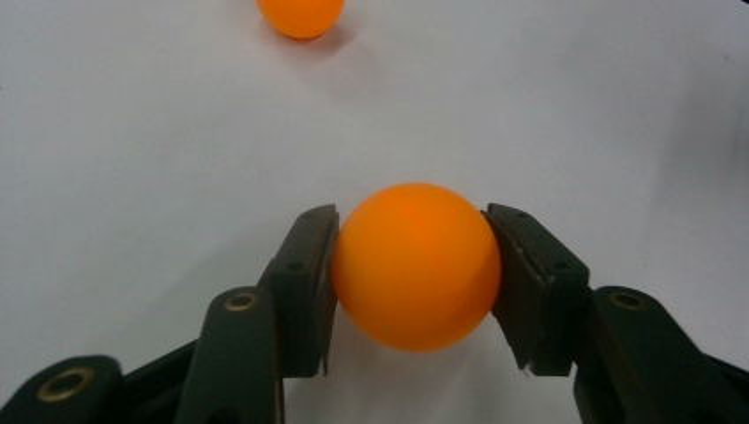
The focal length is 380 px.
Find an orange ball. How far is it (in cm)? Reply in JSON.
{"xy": [417, 251], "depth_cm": 6.9}
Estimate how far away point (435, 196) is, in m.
0.076
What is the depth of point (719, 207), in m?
0.175
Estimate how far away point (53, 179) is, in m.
0.126
